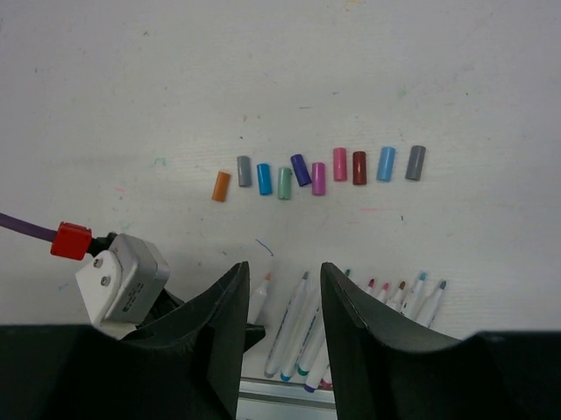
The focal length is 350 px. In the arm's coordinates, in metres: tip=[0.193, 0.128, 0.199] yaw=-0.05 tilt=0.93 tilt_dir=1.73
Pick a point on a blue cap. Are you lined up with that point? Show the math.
Blue cap: pixel (388, 152)
Going straight down, the gripper lands at: (338, 238)
Error right in the picture ≈ 0.046 m
Error up in the picture ≈ 0.079 m
Picture right, in the arm's axes = (cos(yaw), sin(yaw)) = (cos(-0.05), sin(-0.05)) = (0.999, -0.050)
Picture up, in the arm's axes = (-sin(yaw), cos(yaw)) = (0.050, 0.999)
Move = error right · picture right + error up · picture up = 0.046 · (0.999, -0.050) + 0.079 · (0.050, 0.999) = (0.050, 0.077) m
Goal = tip + move = (0.193, 0.128) + (0.050, 0.077) = (0.243, 0.205) m
Distance to move = √(0.050² + 0.077²) = 0.092 m
Lined up (within 0.02 m)? 0.092 ≥ 0.02, so no
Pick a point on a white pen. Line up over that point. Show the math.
White pen: pixel (299, 295)
Going straight down, the gripper lands at: (338, 238)
Error right in the picture ≈ -0.038 m
Error up in the picture ≈ -0.056 m
Picture right, in the arm's axes = (cos(yaw), sin(yaw)) = (cos(-0.05), sin(-0.05)) = (0.999, -0.050)
Picture up, in the arm's axes = (-sin(yaw), cos(yaw)) = (0.050, 0.999)
Move = error right · picture right + error up · picture up = -0.038 · (0.999, -0.050) + (-0.056) · (0.050, 0.999) = (-0.041, -0.054) m
Goal = tip + move = (0.193, 0.128) + (-0.041, -0.054) = (0.152, 0.074) m
Distance to move = √((-0.041)² + (-0.054)²) = 0.068 m
Lined up before moving (within 0.02 m)? 0.068 ≥ 0.02, so no
